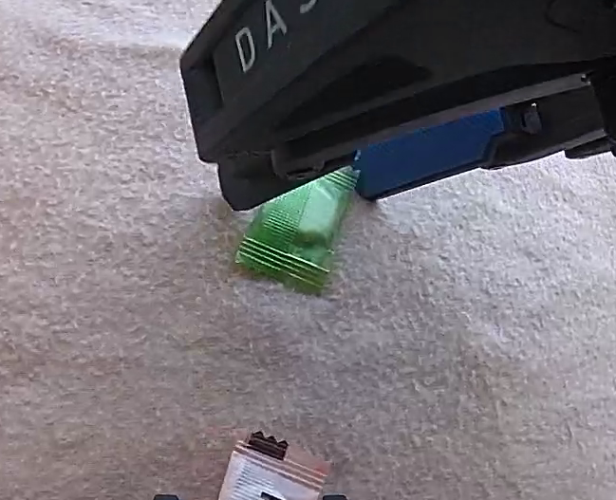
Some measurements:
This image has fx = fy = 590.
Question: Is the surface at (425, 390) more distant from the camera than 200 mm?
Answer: no

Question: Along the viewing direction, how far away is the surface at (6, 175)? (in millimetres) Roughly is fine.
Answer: The z-distance from the camera to the surface at (6, 175) is 146 mm.

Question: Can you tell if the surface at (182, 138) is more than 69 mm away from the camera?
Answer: yes

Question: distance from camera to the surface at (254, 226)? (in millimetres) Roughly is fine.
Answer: The depth of the surface at (254, 226) is 157 mm.

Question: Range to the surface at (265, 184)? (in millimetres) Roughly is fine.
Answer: The depth at the surface at (265, 184) is 139 mm.

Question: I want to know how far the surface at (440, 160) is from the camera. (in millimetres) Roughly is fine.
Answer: The depth of the surface at (440, 160) is 153 mm.

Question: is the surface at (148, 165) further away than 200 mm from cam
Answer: no

